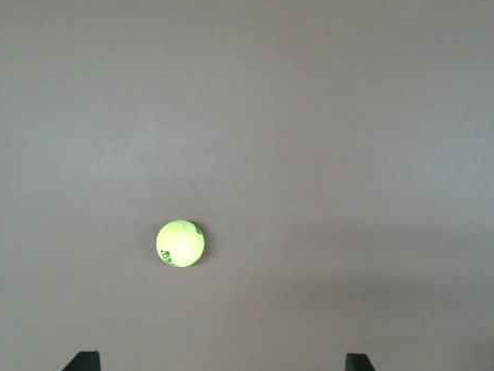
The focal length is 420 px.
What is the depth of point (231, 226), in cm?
63.8
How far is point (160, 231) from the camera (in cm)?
64.0
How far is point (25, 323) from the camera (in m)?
0.653
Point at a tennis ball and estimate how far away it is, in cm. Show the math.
Pixel: (179, 237)
Endpoints: (156, 243), (204, 243)
Size in the image = 204 - 156 = 48 px
Physical size ~ 6.7 cm
Distance = focal length * physical size / size in the image = 420 * 6.7 / 48 = 58.6 cm
